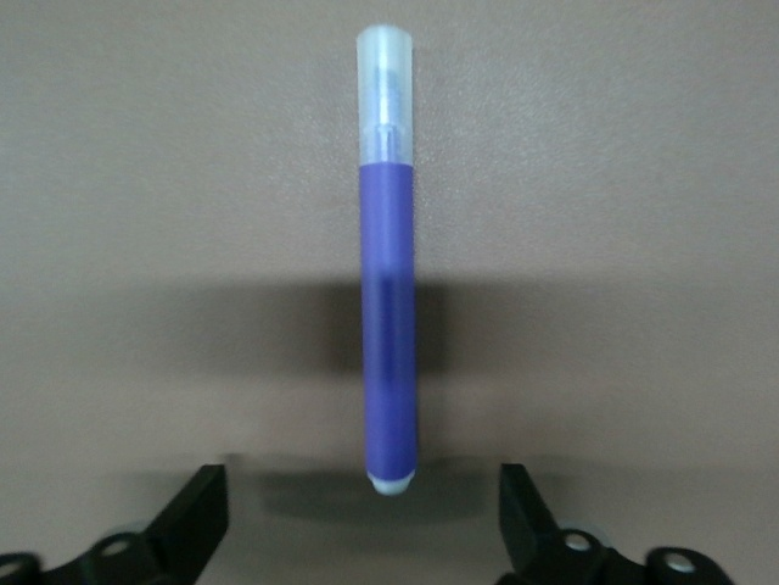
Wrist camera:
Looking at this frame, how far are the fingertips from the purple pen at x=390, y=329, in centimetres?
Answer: 6.6 centimetres
